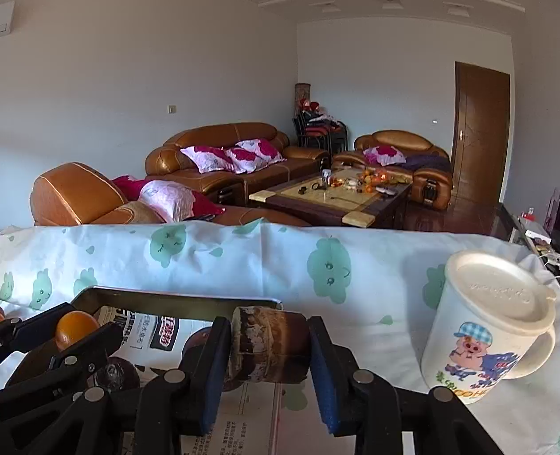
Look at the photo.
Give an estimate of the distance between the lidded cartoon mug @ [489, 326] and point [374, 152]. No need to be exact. 347 cm
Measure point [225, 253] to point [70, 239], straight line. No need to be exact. 23 cm
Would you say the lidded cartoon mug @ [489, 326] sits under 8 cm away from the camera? No
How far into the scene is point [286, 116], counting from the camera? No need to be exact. 416 cm
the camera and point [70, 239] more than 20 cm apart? Yes
